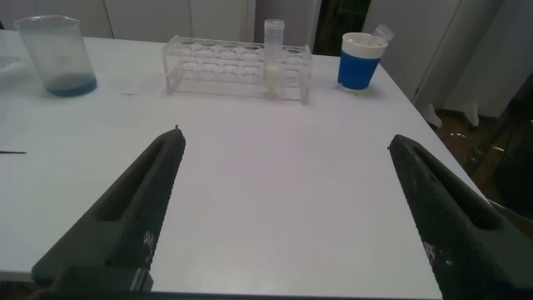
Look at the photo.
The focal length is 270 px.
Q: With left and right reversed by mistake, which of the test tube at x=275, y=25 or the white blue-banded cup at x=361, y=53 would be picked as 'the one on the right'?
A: the test tube
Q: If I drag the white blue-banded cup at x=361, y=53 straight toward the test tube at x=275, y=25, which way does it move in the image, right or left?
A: left
